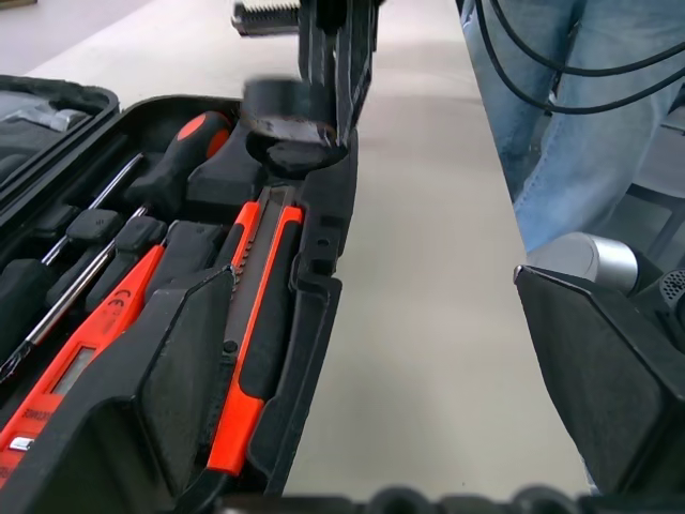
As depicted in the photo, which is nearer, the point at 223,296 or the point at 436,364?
the point at 223,296

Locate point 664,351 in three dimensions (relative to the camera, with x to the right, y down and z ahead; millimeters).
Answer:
(49, 14, 63)

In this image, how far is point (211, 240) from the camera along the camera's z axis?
17.5 centimetres

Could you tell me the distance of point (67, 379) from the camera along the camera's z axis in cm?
12.6

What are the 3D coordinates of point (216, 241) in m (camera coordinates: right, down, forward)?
(-0.053, -0.007, 0.177)

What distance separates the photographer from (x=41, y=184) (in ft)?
0.624

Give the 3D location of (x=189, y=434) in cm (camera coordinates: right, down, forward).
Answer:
(-2.7, 3.1, 7.3)

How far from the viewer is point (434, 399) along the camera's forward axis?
0.150m

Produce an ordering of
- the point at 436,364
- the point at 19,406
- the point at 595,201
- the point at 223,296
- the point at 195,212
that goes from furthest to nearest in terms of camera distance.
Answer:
1. the point at 595,201
2. the point at 195,212
3. the point at 436,364
4. the point at 19,406
5. the point at 223,296

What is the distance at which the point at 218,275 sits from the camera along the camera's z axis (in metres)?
0.096

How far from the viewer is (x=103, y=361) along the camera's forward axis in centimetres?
6.2

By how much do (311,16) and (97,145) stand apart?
133 mm

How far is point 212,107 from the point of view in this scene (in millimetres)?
260

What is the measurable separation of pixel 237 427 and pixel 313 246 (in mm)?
75

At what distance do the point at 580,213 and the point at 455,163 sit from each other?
1.882 ft

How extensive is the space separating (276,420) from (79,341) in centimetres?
7.2

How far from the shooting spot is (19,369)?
0.452 feet

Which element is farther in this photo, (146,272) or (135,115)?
(135,115)

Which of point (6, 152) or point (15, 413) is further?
point (6, 152)

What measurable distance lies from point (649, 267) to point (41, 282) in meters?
0.416

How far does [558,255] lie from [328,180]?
300 mm

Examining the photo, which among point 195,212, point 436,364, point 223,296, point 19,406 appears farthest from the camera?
point 195,212

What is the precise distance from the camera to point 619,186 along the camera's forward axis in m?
0.684
